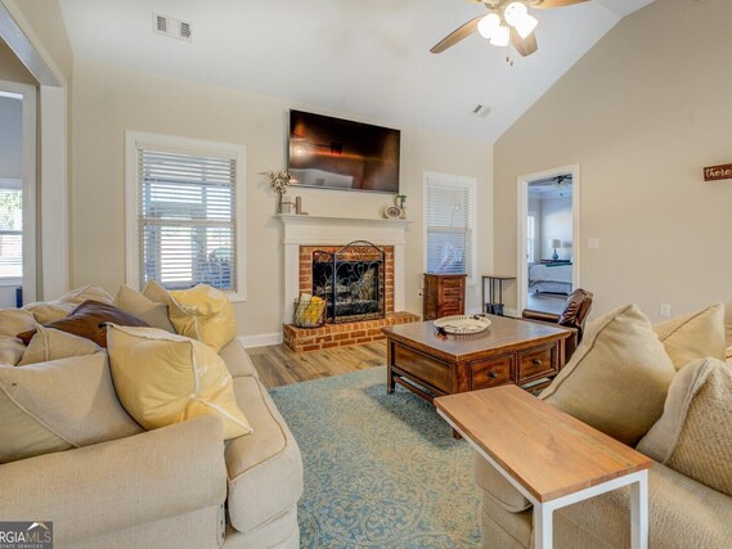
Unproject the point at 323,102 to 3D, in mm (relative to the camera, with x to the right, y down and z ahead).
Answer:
(-495, -2040, 4344)

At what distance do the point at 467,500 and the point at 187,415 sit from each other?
123cm

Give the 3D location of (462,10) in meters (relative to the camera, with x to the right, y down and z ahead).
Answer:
(0.95, -2.58, 3.53)

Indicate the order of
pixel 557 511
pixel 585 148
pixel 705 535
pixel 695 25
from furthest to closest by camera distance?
pixel 585 148, pixel 695 25, pixel 557 511, pixel 705 535

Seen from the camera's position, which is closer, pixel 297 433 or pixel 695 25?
pixel 297 433

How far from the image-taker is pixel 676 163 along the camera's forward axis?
3.69m

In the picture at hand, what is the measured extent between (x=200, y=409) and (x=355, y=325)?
10.4 ft

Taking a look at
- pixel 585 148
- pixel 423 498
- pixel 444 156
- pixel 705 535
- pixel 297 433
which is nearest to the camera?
pixel 705 535

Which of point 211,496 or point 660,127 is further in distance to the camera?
point 660,127

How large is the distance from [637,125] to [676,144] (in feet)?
1.55

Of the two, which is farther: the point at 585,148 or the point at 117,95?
the point at 585,148

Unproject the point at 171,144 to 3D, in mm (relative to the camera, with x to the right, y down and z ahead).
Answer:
(-1955, -1313, 3779)

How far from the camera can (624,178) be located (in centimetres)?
411

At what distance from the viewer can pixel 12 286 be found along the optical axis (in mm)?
5038

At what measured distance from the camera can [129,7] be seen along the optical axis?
10.1 feet

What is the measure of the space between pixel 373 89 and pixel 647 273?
12.4ft

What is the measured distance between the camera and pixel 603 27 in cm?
413

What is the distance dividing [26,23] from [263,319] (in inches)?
116

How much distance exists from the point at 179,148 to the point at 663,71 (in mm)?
5144

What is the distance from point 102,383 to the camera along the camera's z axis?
41.1 inches

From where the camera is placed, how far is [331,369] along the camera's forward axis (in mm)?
3344

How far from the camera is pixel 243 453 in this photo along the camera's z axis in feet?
3.60

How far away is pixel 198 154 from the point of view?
3.89m
